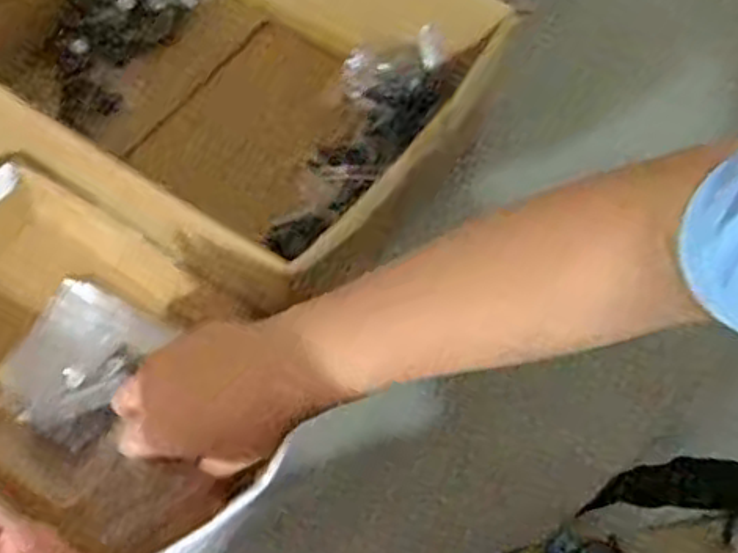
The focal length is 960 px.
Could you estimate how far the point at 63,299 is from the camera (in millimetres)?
615

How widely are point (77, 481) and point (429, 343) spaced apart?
0.23 m

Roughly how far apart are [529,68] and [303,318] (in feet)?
1.25

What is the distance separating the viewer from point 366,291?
0.48 metres

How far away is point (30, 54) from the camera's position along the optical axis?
690 mm

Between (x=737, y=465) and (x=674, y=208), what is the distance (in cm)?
19.1

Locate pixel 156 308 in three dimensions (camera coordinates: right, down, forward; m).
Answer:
(-0.143, 0.022, 0.633)

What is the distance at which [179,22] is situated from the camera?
0.74 meters

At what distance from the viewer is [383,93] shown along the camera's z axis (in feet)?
2.19

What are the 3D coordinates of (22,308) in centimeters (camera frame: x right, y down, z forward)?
(-23.4, 2.2, 62.9)

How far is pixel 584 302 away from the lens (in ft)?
1.52

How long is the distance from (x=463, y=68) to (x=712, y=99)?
10.12 inches

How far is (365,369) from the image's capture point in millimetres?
486

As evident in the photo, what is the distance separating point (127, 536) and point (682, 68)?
575 mm

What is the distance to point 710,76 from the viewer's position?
821mm

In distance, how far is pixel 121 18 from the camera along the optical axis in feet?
2.35

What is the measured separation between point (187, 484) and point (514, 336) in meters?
0.22

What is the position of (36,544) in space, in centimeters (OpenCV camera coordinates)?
(-12.1, 9.7, 34.3)
